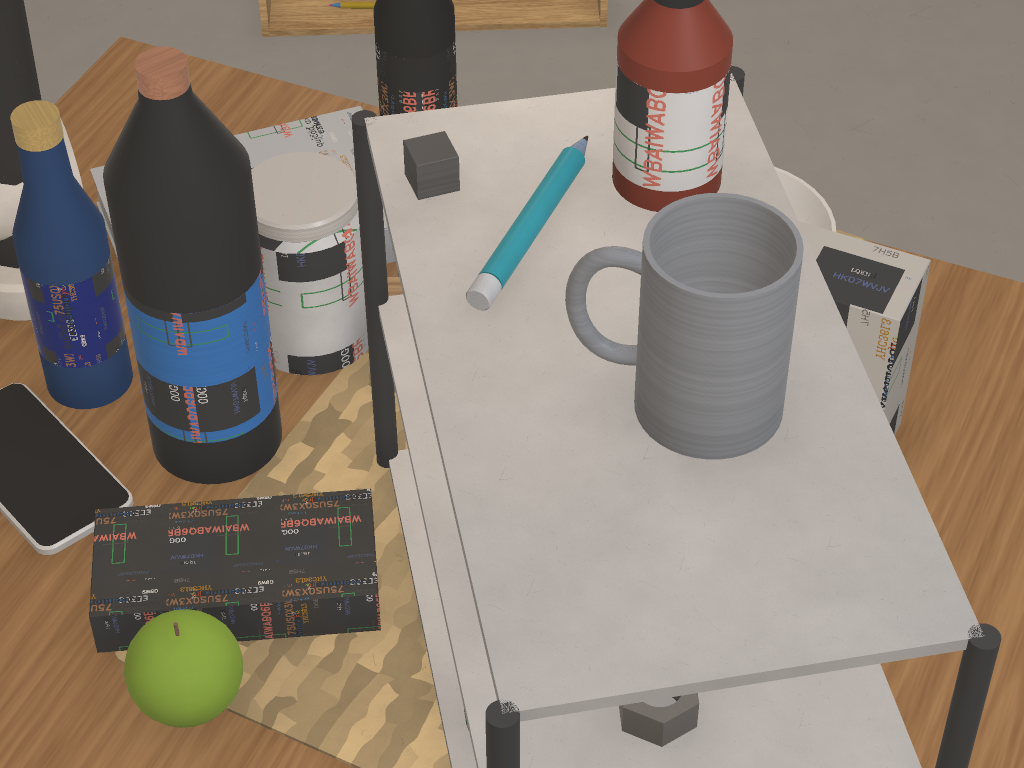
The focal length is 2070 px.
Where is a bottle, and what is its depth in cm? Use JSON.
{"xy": [193, 279], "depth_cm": 124.6}
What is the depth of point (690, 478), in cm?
98.7
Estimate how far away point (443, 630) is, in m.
1.276
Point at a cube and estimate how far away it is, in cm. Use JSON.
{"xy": [431, 165], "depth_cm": 112.0}
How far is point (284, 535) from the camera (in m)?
1.293
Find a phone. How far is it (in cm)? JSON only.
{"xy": [49, 475], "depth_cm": 137.3}
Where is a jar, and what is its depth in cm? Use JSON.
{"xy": [311, 261], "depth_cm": 136.5}
